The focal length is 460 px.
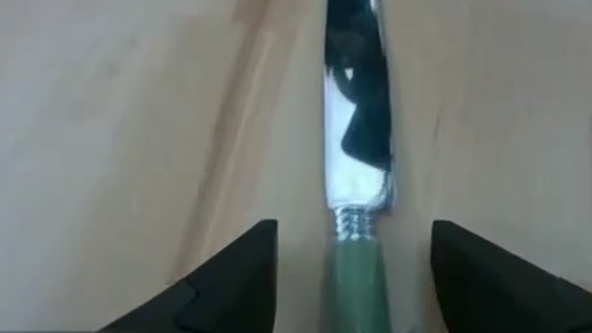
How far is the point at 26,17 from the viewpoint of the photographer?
0.156 meters

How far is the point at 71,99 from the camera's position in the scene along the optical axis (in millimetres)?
139

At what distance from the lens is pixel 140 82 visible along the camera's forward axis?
0.140m

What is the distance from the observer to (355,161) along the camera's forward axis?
4.58 inches

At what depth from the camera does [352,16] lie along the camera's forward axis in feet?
0.456

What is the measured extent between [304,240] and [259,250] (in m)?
0.029

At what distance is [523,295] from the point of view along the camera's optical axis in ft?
0.223

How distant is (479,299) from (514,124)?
6.3 cm

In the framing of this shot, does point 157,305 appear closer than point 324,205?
Yes

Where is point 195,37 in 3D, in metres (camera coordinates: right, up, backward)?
(-0.032, 0.041, -0.147)

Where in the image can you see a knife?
(356, 170)

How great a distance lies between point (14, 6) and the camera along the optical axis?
159 mm

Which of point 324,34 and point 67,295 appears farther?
point 324,34

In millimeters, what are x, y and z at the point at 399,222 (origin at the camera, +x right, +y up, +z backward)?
(26, -14, -114)

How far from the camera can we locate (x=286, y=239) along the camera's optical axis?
11.5 centimetres

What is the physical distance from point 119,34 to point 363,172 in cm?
9.3

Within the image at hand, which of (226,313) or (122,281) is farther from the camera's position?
(122,281)

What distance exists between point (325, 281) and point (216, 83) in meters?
0.067
